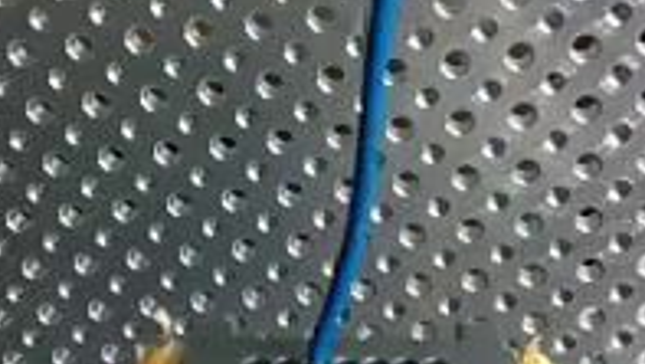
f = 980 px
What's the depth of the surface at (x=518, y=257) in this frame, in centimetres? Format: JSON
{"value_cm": 34.4}
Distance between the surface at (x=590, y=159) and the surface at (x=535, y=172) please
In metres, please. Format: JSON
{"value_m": 0.019}
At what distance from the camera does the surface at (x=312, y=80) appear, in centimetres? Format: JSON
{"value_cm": 32.3}
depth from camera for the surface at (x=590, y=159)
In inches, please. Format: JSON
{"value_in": 13.0}
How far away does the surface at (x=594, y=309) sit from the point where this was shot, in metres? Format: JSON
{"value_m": 0.352}
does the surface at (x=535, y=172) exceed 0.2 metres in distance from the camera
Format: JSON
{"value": true}
